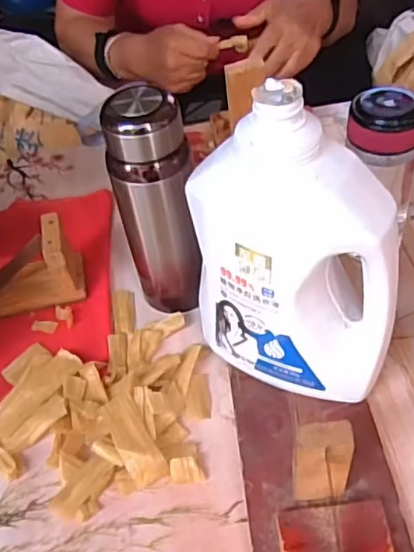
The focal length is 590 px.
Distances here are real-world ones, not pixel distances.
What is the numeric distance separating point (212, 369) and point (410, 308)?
21.0 cm

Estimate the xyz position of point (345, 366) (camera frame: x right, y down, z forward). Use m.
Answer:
(0.114, 0.074, 0.476)

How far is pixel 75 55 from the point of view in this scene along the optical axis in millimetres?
979

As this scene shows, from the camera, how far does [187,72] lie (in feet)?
2.657

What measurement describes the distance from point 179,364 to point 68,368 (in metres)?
0.106

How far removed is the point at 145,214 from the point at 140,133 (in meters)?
0.081

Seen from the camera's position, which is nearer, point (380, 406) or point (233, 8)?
point (380, 406)

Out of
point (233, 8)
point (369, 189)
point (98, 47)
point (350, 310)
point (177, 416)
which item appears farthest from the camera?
point (233, 8)

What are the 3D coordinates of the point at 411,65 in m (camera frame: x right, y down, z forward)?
(0.356, -0.366, 1.029)

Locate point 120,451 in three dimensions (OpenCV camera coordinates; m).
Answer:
(-0.073, 0.149, 0.491)

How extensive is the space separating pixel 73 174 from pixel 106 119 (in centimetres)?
34.0

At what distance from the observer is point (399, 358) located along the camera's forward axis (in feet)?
1.809

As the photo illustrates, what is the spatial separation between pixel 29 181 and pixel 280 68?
0.370m

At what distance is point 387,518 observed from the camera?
433 mm

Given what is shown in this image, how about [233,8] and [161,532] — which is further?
[233,8]

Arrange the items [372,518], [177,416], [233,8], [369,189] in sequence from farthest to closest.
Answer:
[233,8] > [177,416] > [372,518] > [369,189]

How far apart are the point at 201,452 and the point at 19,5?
6.518 feet

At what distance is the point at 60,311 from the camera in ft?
2.031

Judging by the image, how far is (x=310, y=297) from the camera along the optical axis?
45.2 centimetres

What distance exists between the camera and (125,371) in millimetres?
561

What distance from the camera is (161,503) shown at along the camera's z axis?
48.2 cm

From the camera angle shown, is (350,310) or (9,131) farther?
(9,131)

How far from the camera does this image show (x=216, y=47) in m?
0.808
